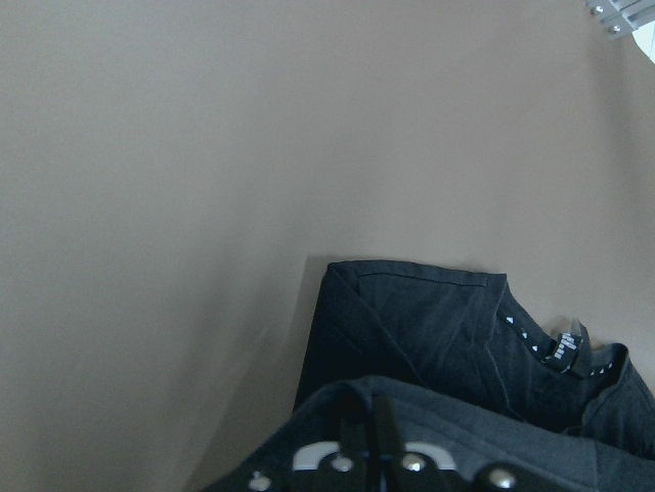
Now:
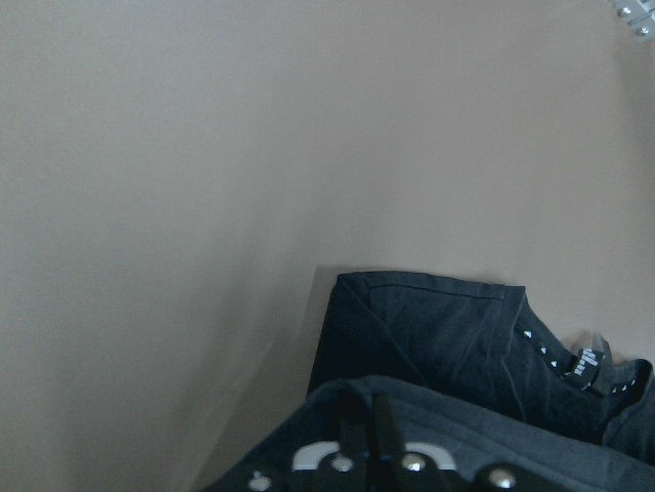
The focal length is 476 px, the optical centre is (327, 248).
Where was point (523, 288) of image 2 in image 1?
[505, 275]
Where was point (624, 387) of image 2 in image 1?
[602, 371]
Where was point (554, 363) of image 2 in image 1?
[535, 347]
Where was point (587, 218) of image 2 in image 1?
[565, 209]
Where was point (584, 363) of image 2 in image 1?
[564, 347]
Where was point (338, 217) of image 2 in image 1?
[326, 209]
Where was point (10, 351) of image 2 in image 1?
[10, 340]
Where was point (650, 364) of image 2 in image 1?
[626, 348]
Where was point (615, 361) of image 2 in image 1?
[593, 345]
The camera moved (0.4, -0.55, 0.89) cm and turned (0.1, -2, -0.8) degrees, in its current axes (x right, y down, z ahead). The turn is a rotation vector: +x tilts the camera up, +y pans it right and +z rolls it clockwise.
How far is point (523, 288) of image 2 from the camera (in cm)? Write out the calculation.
Match in image 1: (505, 275)
Lens distortion: small
Without the rotation = (505, 275) rotated by (-0.1, 2, 0.8) degrees = (524, 279)
Parallax in y = 279 - 288 = -9 px, too small to triangulate
Estimated depth ~ 36.4 cm
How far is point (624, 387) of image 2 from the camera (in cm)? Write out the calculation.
Match in image 1: (602, 371)
Lens distortion: small
Without the rotation = (602, 371) rotated by (-0.1, 2, 0.8) degrees = (623, 379)
Parallax in y = 379 - 387 = -8 px, too small to triangulate
Estimated depth ~ 41.3 cm
